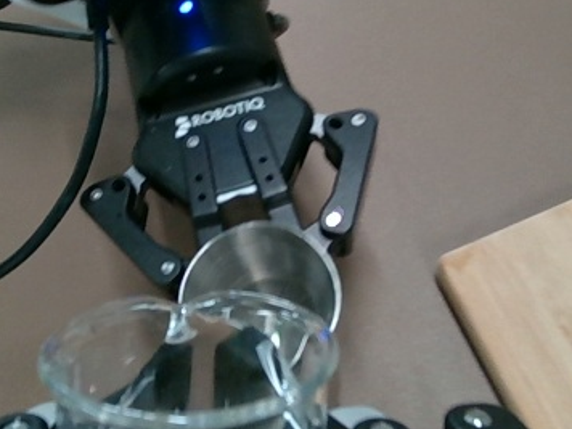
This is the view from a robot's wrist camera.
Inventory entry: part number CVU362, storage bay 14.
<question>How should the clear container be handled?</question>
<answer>Gently, since glass can break.</answer>
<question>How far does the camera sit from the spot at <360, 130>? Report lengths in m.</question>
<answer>~0.216 metres</answer>
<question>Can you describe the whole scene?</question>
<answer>A black Robotiq gripper with a blue light reaches over a plain brown surface, with a round metal cup at its fingers. A clear glass container is in the foreground, with dark gripper fingers visible through it. The corner of a light wooden board shows on the right, and a black cable curves along the left.</answer>
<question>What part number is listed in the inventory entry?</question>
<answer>The part number listed is CVU362.</answer>
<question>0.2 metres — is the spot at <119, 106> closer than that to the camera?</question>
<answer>nope</answer>
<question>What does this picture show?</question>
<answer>It shows a robot gripper at a shiny metal cup, with a clear glass container in front and a wooden board to the side.</answer>
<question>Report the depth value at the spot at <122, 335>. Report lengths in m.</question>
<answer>~0.143 metres</answer>
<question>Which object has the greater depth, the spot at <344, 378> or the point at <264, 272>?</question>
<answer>the spot at <344, 378></answer>
